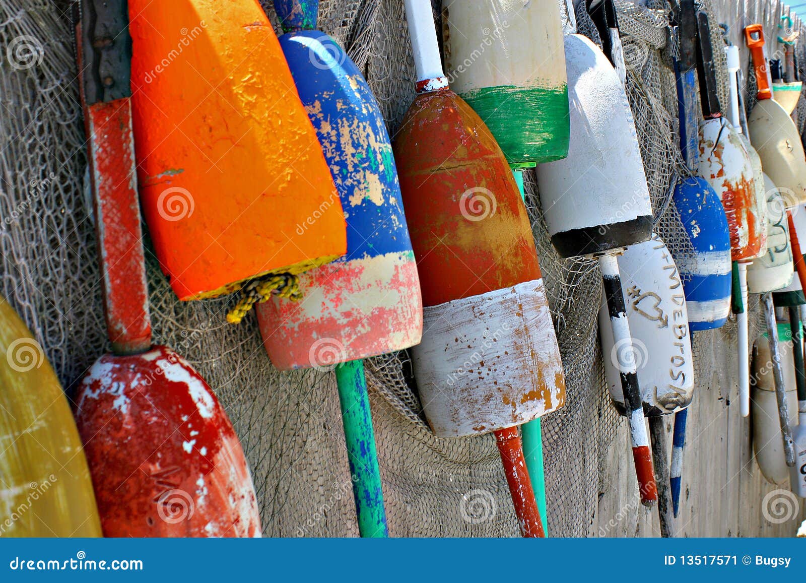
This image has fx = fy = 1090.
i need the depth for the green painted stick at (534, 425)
112.3 centimeters

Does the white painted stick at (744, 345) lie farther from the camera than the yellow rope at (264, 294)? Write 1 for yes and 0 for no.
1

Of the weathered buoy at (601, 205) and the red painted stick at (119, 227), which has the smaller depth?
The red painted stick

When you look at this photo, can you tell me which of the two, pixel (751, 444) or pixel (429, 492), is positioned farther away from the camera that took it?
Pixel (751, 444)

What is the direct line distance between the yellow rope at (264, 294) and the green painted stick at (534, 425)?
38.4 centimeters

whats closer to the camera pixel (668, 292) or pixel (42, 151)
Pixel (42, 151)

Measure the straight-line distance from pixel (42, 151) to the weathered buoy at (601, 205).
63.6 centimeters

